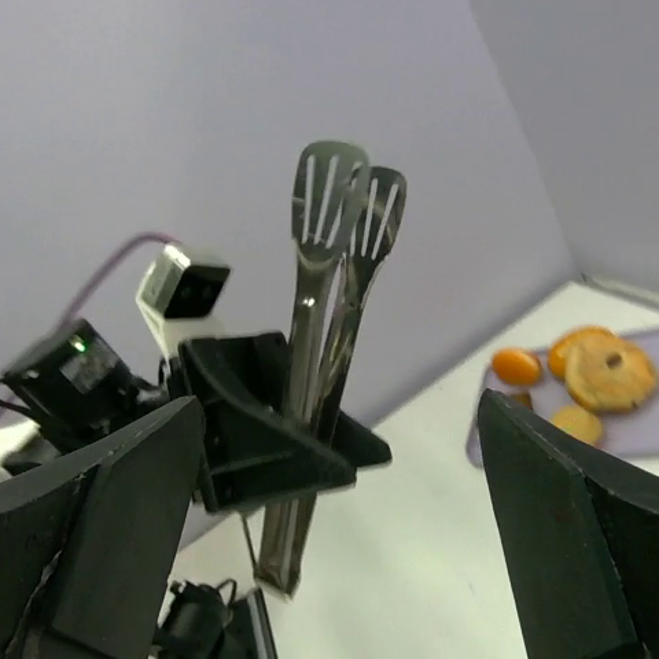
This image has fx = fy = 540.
(1) Is a gripper opening of 16 cm wide enough to fit around the bread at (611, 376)?
Solution: Yep.
(2) Left or right: in which direction does the bread need to move to be horizontally centred, with the camera kept still?
Solution: Left.
